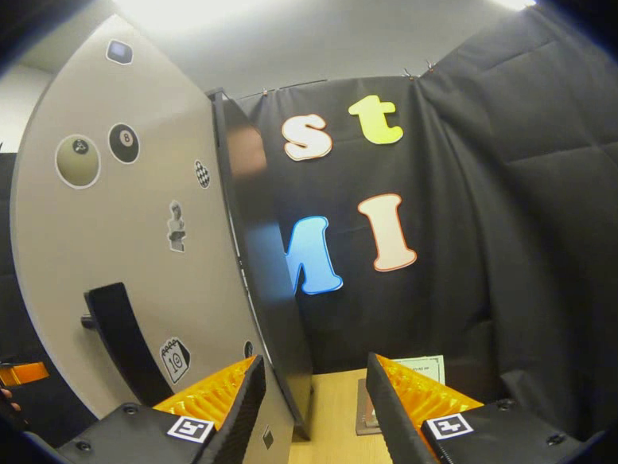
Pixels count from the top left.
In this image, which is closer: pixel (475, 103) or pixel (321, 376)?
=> Pixel (475, 103)
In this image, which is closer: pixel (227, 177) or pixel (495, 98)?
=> Pixel (227, 177)
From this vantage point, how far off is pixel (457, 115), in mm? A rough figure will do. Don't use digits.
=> Two hundred eighty-five millimetres
